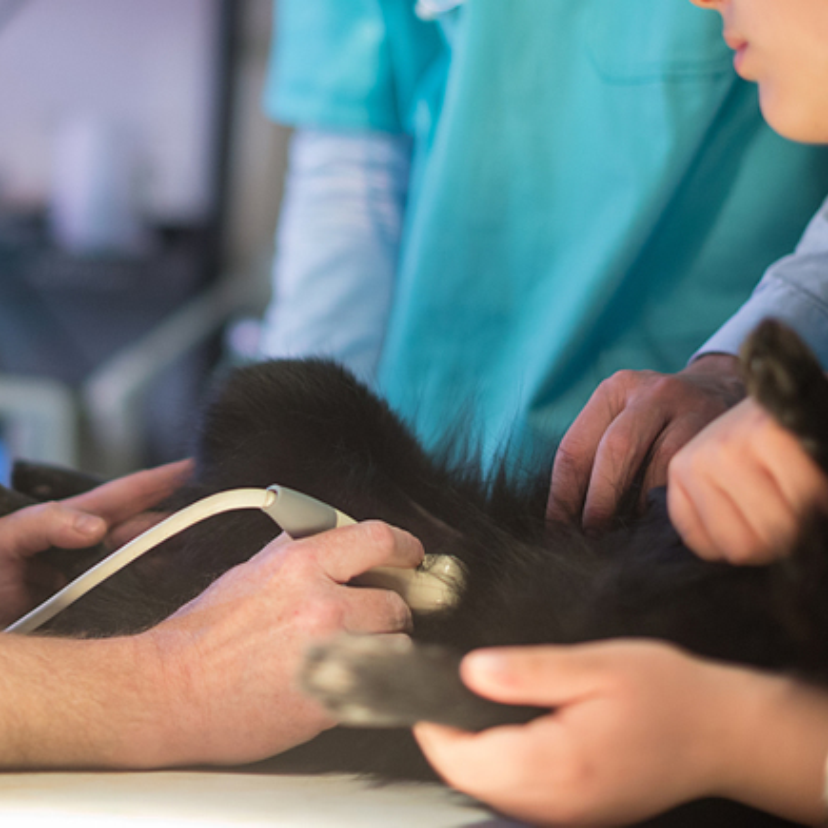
### Give me the range from the camera to the ultrasound probe @ (290, 520).
Approx. 43.1 cm

